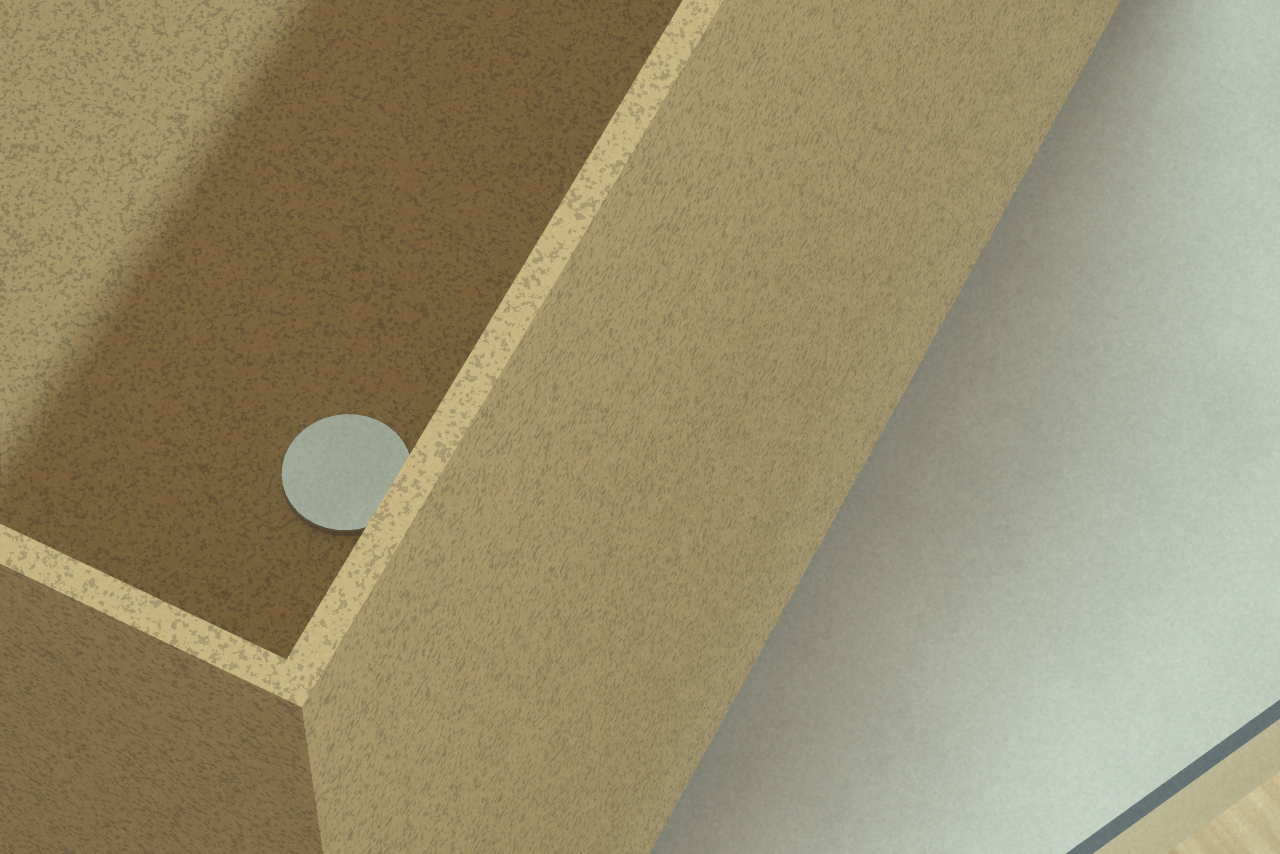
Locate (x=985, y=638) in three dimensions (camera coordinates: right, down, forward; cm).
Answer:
(5.5, 3.4, 79.0)

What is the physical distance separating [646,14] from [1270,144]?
0.107m

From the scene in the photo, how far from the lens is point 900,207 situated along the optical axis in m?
0.741

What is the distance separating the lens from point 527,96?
83.3cm

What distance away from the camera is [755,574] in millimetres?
757

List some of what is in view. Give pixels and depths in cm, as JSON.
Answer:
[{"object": "coin", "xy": [341, 472], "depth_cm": 79.8}]

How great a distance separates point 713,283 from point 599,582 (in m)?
0.044

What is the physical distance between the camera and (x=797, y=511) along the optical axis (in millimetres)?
767

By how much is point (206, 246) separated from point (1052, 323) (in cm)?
13.9

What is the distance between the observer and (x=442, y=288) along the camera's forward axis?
2.676 ft

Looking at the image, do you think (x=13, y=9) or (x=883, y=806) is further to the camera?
(x=13, y=9)

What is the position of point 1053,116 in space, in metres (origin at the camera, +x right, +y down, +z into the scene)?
(0.069, -0.052, 0.831)

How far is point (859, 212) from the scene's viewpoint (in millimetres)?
714

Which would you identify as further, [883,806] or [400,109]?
[400,109]

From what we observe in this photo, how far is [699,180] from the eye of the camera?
2.010 feet

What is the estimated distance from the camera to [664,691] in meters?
0.729

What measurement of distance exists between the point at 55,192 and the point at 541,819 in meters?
0.186
